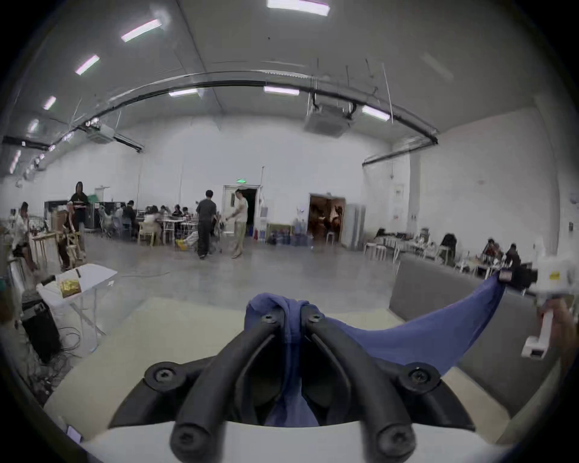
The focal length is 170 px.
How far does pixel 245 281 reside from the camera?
3.072 m

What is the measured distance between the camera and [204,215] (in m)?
4.017

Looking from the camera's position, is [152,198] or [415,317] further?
[152,198]

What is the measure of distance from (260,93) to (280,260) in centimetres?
556.8

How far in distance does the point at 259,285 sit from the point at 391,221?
23.734ft

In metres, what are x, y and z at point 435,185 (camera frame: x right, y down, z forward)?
(6.146, -1.968, 5.355)

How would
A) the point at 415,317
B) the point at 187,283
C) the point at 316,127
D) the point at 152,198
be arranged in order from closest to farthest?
the point at 415,317 < the point at 187,283 < the point at 316,127 < the point at 152,198

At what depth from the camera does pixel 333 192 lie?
23.009 ft

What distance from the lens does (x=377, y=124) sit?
5.624m

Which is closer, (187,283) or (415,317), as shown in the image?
(415,317)

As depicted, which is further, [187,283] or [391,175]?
[391,175]

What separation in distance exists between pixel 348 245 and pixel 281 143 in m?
5.069

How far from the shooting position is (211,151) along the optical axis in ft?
20.490

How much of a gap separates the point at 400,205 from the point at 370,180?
6.051ft

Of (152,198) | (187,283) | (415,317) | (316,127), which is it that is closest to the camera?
(415,317)

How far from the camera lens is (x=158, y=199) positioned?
610.0 centimetres

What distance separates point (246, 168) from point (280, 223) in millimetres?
2678

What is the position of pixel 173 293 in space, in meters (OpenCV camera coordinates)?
(-1.755, 0.936, 2.103)

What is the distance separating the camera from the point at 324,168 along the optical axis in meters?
6.866

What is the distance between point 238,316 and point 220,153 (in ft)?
22.785

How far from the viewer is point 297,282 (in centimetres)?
320.6

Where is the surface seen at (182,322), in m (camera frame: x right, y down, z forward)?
(-0.723, 0.610, 0.909)

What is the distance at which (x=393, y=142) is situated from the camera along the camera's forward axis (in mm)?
6769
